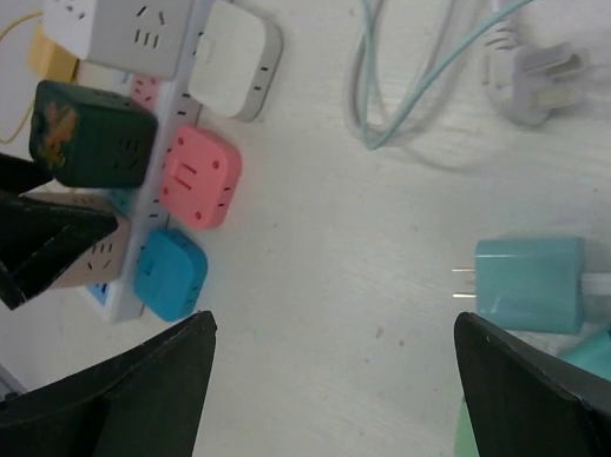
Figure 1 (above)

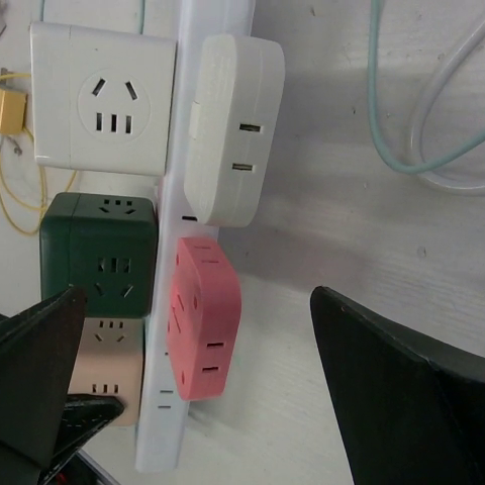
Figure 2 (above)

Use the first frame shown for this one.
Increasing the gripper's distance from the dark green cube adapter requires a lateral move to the right.
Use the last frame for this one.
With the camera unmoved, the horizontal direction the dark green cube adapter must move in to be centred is right.
